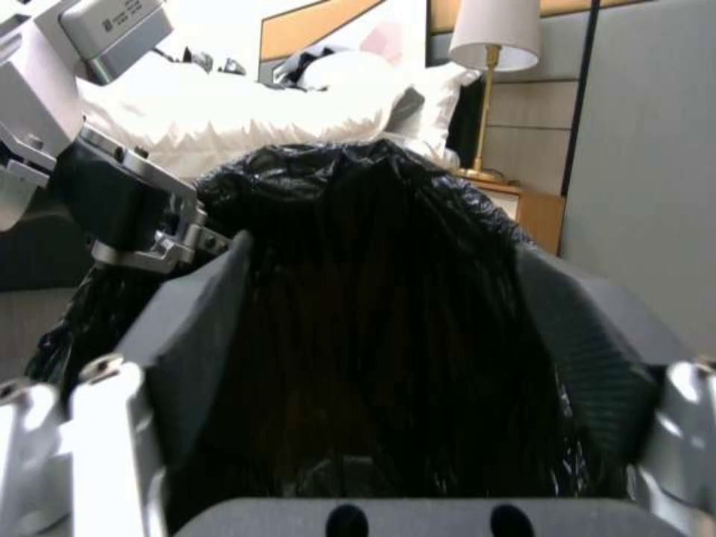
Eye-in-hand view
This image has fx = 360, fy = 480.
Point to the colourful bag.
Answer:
colourful bag not visible
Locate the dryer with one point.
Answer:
not visible
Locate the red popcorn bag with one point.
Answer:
not in this picture
I wonder if point (553, 244) is further away from the camera than the bag @ (372, 246).
Answer:
yes
